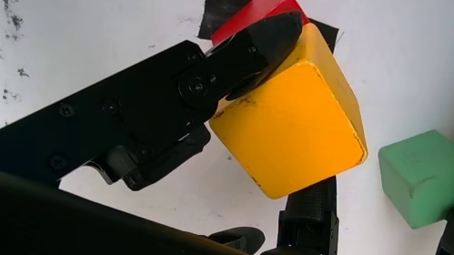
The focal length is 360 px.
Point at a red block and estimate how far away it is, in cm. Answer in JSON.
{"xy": [255, 11], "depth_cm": 18.8}
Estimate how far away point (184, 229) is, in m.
0.306
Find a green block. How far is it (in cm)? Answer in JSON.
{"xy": [422, 177], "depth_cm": 24.3}
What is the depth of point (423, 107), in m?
0.264
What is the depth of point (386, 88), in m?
0.252
